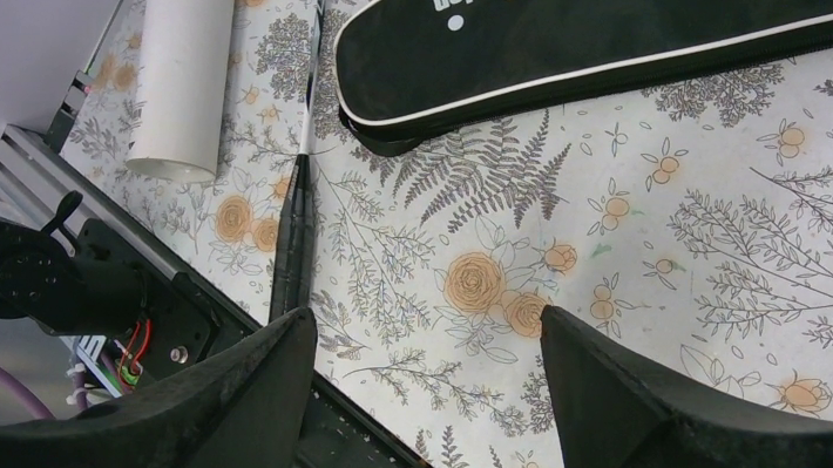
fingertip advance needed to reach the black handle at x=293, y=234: 16.4cm
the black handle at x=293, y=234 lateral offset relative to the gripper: 9.7cm left
